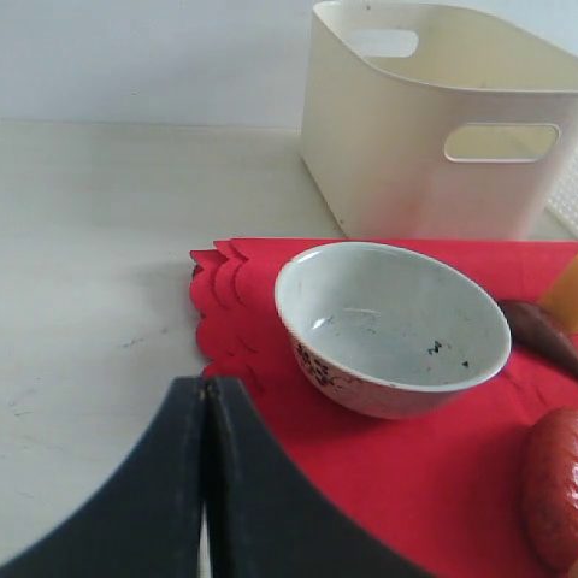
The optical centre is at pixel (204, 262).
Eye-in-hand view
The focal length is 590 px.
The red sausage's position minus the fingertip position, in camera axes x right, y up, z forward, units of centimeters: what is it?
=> (16.2, -6.1, 15.9)
